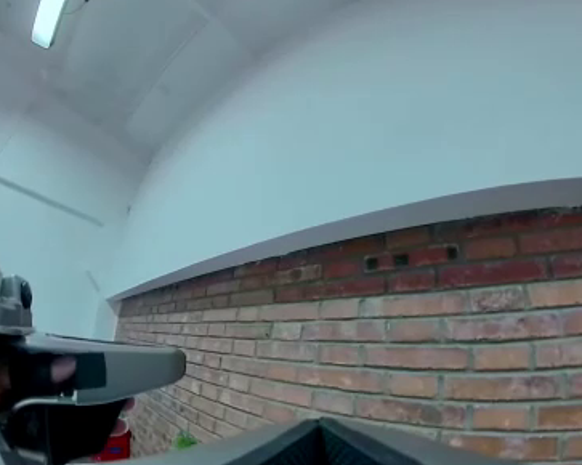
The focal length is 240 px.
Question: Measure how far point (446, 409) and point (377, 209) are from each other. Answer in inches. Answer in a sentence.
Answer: Between point (446, 409) and point (377, 209), the distance is 16.5 inches.

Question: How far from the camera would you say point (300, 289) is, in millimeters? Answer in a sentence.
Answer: Point (300, 289) sits 679 millimeters from the camera.

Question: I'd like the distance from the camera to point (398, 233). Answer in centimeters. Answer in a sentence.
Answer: The estimated depth of point (398, 233) from the camera is 56.4 centimeters.

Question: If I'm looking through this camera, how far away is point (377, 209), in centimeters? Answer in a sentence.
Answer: The camera sees point (377, 209) at a depth of 47.2 centimeters.

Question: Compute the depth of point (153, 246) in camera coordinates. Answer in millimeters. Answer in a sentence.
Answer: Point (153, 246) sits 1312 millimeters from the camera.

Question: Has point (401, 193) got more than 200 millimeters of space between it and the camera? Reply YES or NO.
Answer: YES

